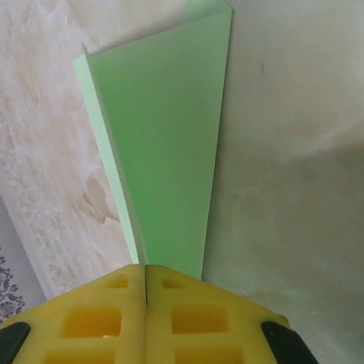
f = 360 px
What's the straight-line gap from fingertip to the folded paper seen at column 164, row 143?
roughly 37 millimeters
